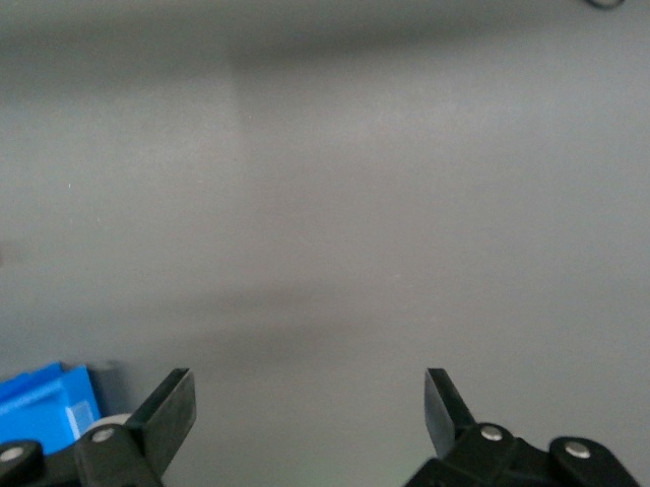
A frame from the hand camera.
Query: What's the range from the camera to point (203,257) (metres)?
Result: 0.589
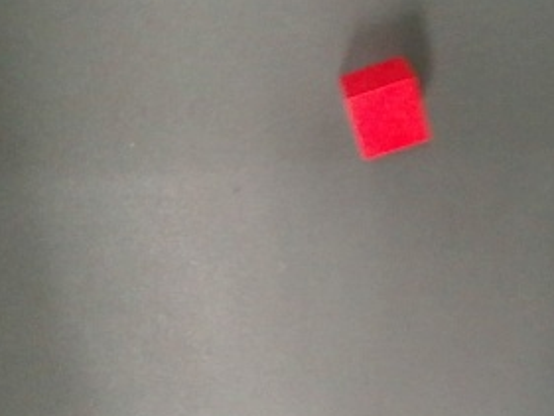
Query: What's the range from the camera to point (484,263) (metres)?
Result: 0.469
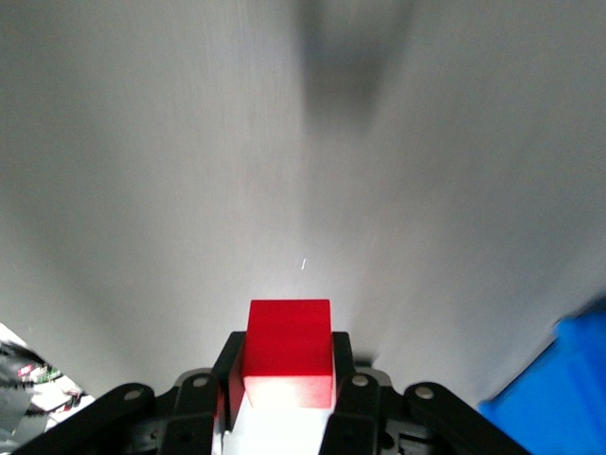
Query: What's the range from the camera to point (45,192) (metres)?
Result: 0.244
